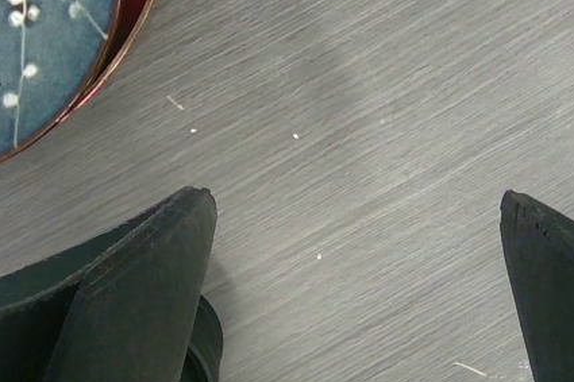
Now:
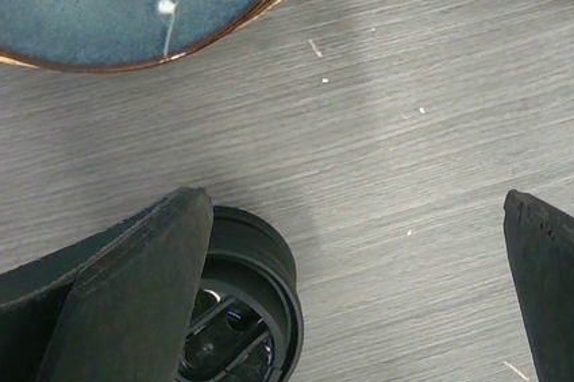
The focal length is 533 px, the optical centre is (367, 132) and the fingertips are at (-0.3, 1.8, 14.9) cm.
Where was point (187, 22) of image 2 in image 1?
[30, 110]
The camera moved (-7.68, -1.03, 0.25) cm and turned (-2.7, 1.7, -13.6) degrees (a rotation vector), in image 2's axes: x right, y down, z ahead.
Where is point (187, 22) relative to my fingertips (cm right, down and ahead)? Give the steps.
Same point in image 1: (30, 110)
Lens distortion: small
With the camera's turn undone = (30, 110) rotated by (2.7, -1.7, 13.6) degrees = (23, 2)
Parallax in x = 23 - 187 = -164 px
Pixels from centre = 23 - 367 = -344 px
Depth = (focal length · move right - pixels from centre · move ahead) / parallax = (533 · (-7.68) - (-344) · 0.25) / (-164) = (-4093.44 - (-86)) / (-164) = -4007.44 / (-164) = 24.4 cm
Right of the camera = (x - centre x) · depth / focal length = (187 - 367) · 24.4 / 533 = -8.2 cm
Down from the camera = (y - centre y) · depth / focal length = (22 - 132) · 24.4 / 533 = -5.0 cm
From the fingertips = (right, down, depth) - fingertips = (-8.2, -5.0, 24.4) - (-0.3, 1.8, 14.9) = (-7.9, -6.8, 9.5) cm
Between the fingers? no
